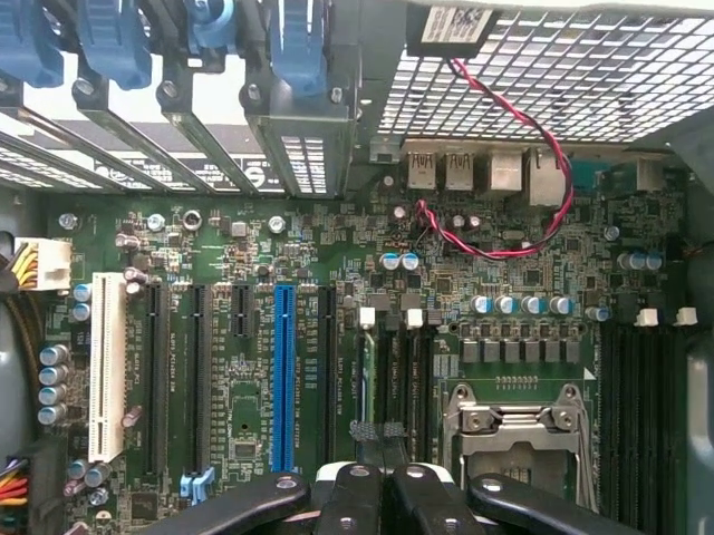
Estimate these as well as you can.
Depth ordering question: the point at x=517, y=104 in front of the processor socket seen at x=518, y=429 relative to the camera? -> Yes
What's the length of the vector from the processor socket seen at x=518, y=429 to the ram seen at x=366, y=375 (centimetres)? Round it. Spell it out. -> Eight centimetres
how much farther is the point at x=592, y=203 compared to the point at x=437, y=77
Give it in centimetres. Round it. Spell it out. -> Ten centimetres
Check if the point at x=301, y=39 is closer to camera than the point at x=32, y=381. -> Yes
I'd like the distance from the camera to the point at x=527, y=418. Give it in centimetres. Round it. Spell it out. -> Twenty-two centimetres
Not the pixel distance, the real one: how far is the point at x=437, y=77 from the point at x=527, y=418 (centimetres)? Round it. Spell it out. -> Seventeen centimetres
